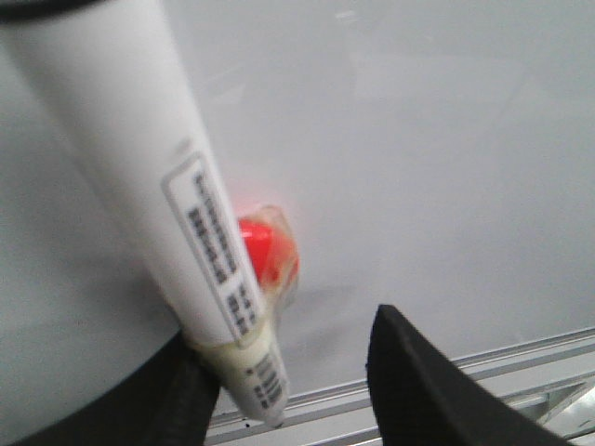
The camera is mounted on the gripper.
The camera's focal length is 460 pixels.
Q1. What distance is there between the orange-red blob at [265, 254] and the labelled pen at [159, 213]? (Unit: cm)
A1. 5.3 centimetres

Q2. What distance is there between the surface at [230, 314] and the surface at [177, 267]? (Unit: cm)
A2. 1.6 centimetres

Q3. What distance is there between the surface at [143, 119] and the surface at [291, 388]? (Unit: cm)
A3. 15.9 centimetres

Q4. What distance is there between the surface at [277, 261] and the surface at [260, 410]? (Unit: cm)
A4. 3.5 centimetres

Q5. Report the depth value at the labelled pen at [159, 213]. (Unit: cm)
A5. 6.7 centimetres

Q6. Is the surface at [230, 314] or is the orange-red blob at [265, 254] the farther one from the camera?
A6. The orange-red blob at [265, 254]

